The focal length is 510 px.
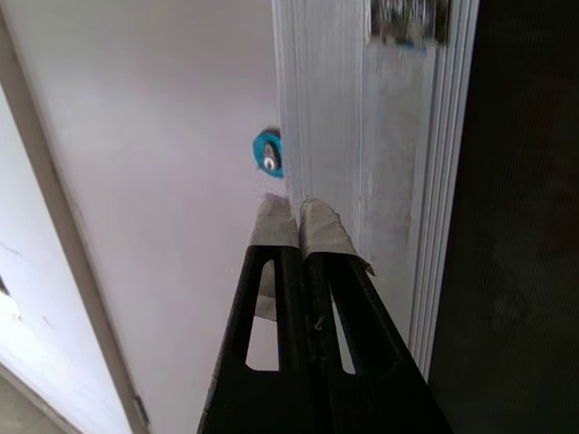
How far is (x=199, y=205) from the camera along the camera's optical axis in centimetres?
63.5

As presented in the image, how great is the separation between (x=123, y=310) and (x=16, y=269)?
13.73 inches

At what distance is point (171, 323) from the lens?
0.85m

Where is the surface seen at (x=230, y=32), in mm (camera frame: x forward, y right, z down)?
(477, -55, -170)

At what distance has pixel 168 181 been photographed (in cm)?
64.7

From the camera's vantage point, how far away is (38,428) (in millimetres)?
1646

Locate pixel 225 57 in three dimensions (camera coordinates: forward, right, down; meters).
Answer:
(0.495, -0.062, -0.153)

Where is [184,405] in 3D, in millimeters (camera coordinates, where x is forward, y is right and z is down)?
(1005, -210, 377)

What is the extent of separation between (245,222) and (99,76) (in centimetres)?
25.6

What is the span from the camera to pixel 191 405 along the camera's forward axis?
0.99 m

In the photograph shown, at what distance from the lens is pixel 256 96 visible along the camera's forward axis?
0.50m

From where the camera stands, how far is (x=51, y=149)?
0.79 m

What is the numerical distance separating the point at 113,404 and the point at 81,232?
20.47 inches

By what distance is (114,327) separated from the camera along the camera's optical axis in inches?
40.10

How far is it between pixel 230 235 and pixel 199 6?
266 millimetres

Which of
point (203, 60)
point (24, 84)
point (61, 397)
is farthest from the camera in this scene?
point (61, 397)

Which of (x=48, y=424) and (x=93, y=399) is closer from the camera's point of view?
(x=93, y=399)

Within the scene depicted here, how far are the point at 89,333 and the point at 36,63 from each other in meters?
0.57

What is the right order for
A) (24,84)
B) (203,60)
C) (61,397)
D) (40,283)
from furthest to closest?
1. (61,397)
2. (40,283)
3. (24,84)
4. (203,60)

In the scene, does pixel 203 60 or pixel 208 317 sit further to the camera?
pixel 208 317

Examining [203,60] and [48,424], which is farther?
[48,424]

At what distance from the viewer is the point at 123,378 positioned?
44.13 inches

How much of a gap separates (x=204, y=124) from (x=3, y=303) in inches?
44.31
